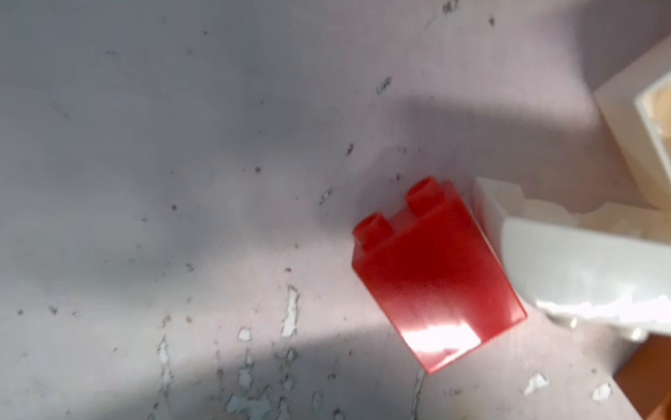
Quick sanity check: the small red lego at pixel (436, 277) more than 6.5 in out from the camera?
no

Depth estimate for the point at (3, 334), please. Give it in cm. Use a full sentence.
The point at (3, 334) appears at a camera distance of 14.3 cm.

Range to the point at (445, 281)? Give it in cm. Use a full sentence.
From the lens, the point at (445, 281) is about 10.6 cm away.

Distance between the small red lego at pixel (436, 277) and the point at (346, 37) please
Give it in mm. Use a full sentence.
The small red lego at pixel (436, 277) and the point at (346, 37) sit about 59 mm from each other.

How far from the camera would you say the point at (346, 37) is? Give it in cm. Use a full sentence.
The range from the camera to the point at (346, 37) is 10.7 cm.

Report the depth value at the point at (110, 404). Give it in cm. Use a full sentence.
Seen from the camera, the point at (110, 404) lies at a depth of 14.7 cm.

